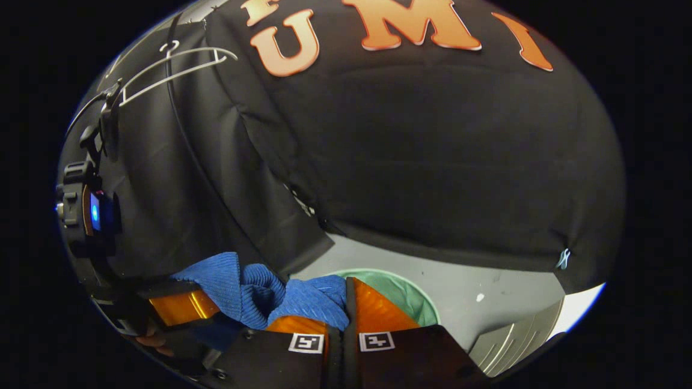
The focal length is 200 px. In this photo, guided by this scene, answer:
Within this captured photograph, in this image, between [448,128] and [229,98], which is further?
[229,98]

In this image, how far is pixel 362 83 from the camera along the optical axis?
574 millimetres

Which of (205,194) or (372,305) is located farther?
(205,194)

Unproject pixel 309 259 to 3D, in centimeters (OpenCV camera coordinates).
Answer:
(-19.8, 40.9, 99.9)

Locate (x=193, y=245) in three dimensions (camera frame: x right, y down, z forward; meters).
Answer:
(-0.814, 0.304, 0.760)

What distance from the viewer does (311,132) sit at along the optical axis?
0.800 meters

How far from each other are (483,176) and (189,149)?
1233 millimetres

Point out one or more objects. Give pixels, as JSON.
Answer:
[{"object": "green laundry hamper", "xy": [402, 293]}]

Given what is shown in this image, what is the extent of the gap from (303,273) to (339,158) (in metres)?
0.705

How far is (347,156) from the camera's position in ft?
2.630

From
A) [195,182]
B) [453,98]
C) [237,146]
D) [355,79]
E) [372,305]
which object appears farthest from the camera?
[237,146]

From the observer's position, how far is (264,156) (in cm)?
96.3

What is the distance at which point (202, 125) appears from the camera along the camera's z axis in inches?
28.91

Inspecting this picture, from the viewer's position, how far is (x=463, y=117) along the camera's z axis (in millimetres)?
507

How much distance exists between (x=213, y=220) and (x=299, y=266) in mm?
554

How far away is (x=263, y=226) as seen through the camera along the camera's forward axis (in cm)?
97.4

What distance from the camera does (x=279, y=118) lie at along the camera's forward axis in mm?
843

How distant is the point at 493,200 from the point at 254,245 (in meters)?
1.247
